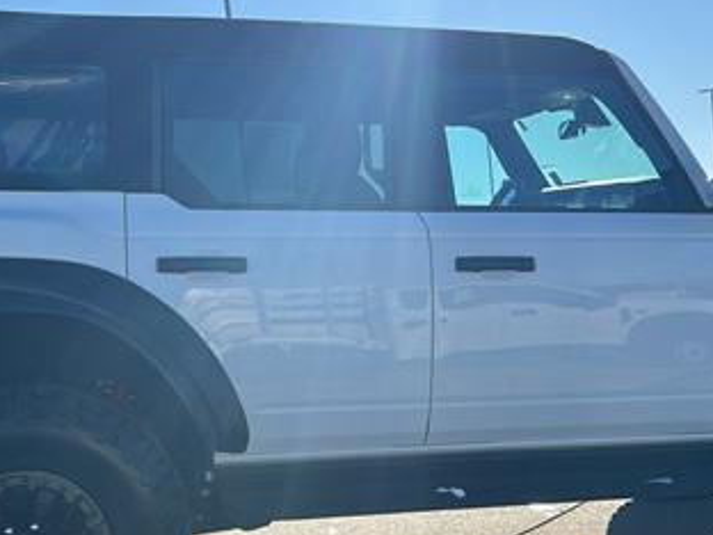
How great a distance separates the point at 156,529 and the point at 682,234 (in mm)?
2005

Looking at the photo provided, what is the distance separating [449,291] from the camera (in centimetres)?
364

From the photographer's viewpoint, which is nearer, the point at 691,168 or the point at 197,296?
the point at 197,296

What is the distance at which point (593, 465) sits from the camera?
3.88 m

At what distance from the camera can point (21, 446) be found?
327 cm

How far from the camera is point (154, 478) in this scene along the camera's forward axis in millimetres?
3376

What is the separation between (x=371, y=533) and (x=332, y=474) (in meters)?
1.81

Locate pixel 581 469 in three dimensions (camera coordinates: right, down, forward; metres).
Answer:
(0.77, 0.69, 3.87)

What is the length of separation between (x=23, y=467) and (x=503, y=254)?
1.61m

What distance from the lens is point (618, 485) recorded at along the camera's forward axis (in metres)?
3.92

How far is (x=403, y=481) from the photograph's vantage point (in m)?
3.71

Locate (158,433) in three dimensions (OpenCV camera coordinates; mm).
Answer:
(-619, 520, 3601)

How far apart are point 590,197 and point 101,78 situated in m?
1.69

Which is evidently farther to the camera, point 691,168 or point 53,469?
point 691,168

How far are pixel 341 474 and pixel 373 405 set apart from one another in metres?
0.25

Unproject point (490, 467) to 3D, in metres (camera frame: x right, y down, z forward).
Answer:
(0.44, 0.66, 3.77)

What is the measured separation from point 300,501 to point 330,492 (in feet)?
0.33

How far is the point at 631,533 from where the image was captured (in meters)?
5.14

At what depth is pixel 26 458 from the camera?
129 inches

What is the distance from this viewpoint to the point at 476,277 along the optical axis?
144 inches

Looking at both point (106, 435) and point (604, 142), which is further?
point (604, 142)
